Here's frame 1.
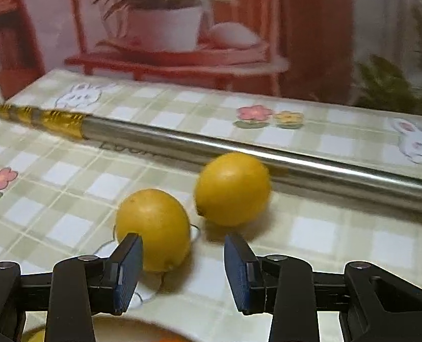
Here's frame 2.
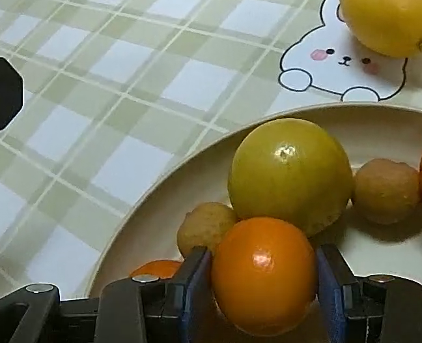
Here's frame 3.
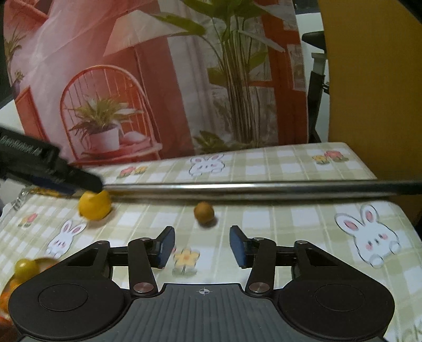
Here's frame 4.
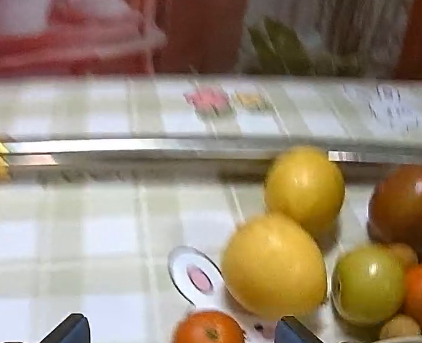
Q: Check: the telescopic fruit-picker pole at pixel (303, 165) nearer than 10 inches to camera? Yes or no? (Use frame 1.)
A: No.
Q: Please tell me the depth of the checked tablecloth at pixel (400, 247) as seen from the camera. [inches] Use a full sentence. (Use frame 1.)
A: The range from the camera to the checked tablecloth at pixel (400, 247) is 10.6 inches.
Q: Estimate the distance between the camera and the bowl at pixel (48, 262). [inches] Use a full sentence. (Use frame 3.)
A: Relative to the camera, the bowl at pixel (48, 262) sits at a depth of 8.3 inches.
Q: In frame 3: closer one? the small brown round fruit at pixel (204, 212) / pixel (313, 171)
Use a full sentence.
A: Comparing how far the small brown round fruit at pixel (204, 212) and pixel (313, 171) are from the camera, the nearer is the small brown round fruit at pixel (204, 212).
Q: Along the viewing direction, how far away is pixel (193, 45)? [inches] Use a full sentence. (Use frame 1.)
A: In camera coordinates, pixel (193, 45) has a depth of 26.2 inches.
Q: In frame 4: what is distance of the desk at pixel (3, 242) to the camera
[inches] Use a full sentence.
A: Along the camera's viewing axis, the desk at pixel (3, 242) is 10.9 inches out.
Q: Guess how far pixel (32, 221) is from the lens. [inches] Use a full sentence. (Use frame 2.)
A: Looking through the camera, pixel (32, 221) is about 10.1 inches away.
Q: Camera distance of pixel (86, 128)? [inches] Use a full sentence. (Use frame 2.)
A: The z-distance from the camera to pixel (86, 128) is 11.2 inches.
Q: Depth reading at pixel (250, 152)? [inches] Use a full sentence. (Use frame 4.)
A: In camera coordinates, pixel (250, 152) has a depth of 13.3 inches.
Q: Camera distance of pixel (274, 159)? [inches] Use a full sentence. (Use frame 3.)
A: The distance between the camera and pixel (274, 159) comes out to 14.5 inches.
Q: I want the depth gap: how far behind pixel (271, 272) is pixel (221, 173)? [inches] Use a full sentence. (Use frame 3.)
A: Behind pixel (271, 272), at a greater camera distance, sits pixel (221, 173), by 11.6 inches.
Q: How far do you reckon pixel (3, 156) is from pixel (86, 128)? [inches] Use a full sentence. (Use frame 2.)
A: Pixel (3, 156) and pixel (86, 128) sit about 2.5 inches from each other.
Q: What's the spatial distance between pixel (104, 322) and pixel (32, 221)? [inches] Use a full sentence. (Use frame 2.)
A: Between pixel (104, 322) and pixel (32, 221), the distance is 7.6 inches.
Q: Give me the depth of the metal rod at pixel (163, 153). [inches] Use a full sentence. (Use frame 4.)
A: From the lens, the metal rod at pixel (163, 153) is about 13.0 inches away.
